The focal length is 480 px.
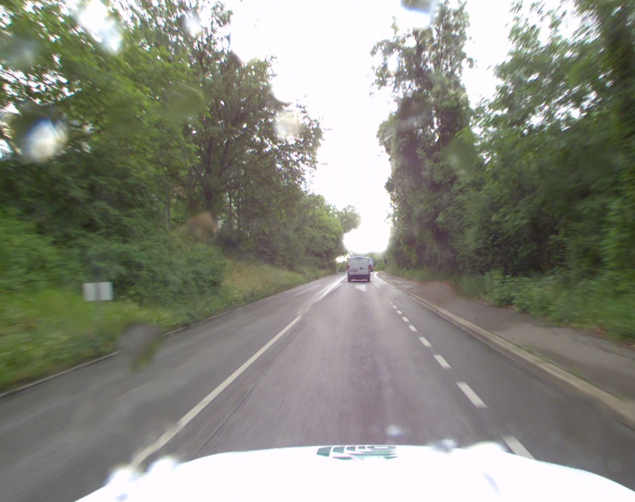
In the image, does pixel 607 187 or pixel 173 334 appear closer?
pixel 607 187

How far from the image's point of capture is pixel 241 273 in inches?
1168

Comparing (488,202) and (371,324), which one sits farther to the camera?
(488,202)

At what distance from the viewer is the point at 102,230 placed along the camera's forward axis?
50.1 feet

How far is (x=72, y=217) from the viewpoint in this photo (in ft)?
53.3

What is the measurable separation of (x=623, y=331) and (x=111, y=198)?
52.8ft

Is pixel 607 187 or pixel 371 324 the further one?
pixel 371 324

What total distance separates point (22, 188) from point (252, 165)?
67.1 feet

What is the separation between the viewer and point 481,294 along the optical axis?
1749cm

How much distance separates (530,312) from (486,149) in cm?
424

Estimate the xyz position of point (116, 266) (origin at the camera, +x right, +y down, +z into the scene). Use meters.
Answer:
(-5.75, 0.44, 14.43)

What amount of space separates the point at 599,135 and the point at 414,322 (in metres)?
6.13

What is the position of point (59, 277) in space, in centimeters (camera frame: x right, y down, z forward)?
(-684, 71, 1348)

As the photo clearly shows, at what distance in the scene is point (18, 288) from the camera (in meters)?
11.8

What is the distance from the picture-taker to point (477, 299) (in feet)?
56.0

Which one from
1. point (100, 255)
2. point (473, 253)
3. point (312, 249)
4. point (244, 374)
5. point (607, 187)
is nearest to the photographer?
point (244, 374)

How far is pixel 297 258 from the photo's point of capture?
2074 inches

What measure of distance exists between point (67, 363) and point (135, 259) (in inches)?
243

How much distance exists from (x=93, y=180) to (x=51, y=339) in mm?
8716

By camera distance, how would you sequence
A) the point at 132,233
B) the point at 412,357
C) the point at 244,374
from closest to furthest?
the point at 244,374
the point at 412,357
the point at 132,233

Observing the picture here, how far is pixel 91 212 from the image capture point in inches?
633

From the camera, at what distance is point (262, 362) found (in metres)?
7.83

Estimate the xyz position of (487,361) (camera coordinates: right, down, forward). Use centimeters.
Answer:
(268, 171, 736)
